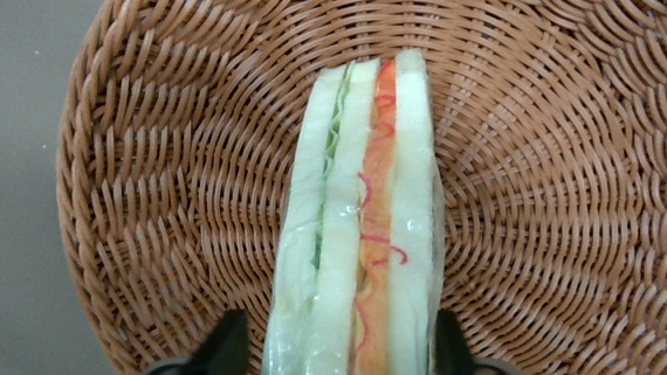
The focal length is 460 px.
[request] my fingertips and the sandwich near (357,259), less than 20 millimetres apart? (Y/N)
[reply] N
